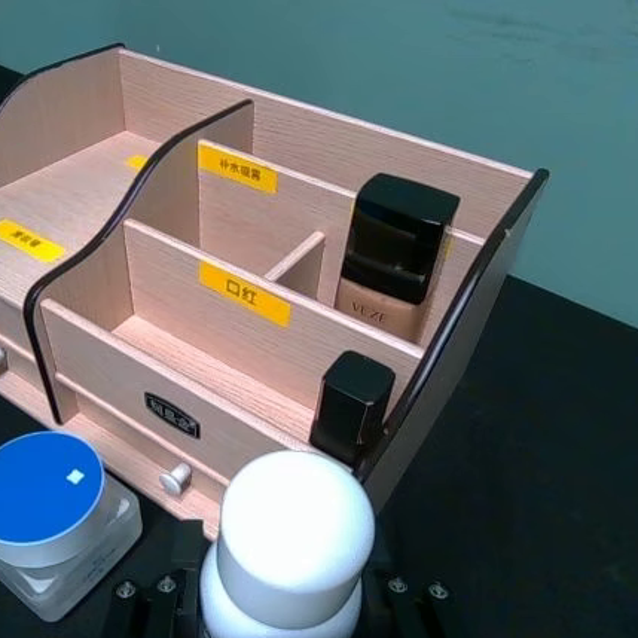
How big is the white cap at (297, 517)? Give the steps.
Real span ≈ 3.8 cm
Endpoints: (287, 628), (304, 452)
Span in the image = √((304 − 287)² + (628 − 452)²) = 177 px
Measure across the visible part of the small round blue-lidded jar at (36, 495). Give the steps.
Real span ≈ 5.7 cm
Endpoints: (36, 433), (36, 567)
Span in the image = 567 − 433 = 134 px
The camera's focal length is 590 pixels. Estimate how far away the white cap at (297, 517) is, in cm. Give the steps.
Depth = focal length × real span / span in the image = 590 × 3.8 / 177 = 12.7 cm
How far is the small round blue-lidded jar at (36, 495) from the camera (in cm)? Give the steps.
Depth = focal length × real span / span in the image = 590 × 5.7 / 134 = 25.1 cm
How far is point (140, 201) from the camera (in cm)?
29.0
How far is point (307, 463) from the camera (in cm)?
13.4
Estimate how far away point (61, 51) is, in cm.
64.6
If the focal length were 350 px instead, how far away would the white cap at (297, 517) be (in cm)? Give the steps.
Depth = focal length × real span / span in the image = 350 × 3.8 / 177 = 7.5 cm
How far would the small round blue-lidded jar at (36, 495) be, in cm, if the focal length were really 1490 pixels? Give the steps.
Depth = focal length × real span / span in the image = 1490 × 5.7 / 134 = 63.4 cm
